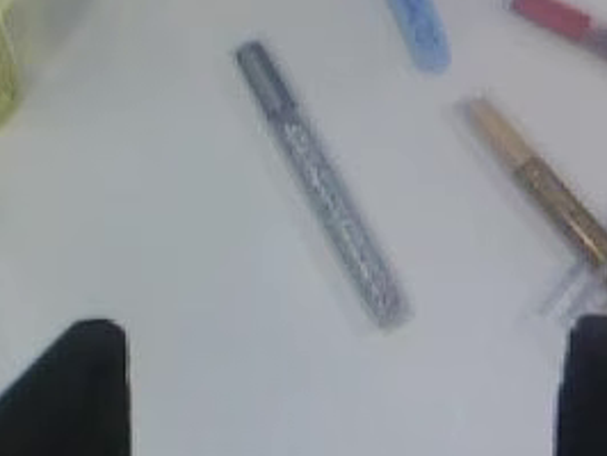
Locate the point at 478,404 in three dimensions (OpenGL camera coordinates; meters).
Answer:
(0.069, -0.069, -0.453)

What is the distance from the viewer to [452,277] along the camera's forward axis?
0.460m

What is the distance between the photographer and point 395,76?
1.545 feet

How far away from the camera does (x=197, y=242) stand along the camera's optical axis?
454mm

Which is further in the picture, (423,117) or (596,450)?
(423,117)

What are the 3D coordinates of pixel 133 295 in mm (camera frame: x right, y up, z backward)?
(-67, -26, -450)

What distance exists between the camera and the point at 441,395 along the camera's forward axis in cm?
45.3

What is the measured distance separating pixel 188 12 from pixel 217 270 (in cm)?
11.0

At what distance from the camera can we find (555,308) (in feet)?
1.512

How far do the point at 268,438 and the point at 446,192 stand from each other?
4.77 inches

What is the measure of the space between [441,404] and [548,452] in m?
0.046

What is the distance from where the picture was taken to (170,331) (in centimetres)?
44.9

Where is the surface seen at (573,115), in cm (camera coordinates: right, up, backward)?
(11.5, 4.8, -47.4)

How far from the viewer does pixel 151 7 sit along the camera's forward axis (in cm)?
46.8

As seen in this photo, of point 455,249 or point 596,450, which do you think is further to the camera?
point 455,249

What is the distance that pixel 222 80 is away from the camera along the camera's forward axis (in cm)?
46.5

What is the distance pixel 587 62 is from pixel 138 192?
7.83 inches

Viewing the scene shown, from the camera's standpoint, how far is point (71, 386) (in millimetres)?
103

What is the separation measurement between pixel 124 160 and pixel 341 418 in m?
0.134

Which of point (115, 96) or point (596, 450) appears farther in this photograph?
point (115, 96)

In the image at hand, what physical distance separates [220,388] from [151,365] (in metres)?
0.028
